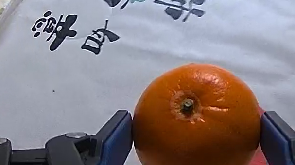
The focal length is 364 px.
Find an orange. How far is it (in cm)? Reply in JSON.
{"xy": [197, 126], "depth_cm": 12.0}
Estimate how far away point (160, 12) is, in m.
0.339
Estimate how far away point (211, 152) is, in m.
0.118
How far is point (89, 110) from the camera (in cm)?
27.4
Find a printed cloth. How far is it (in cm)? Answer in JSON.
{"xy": [286, 45], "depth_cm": 29.8}
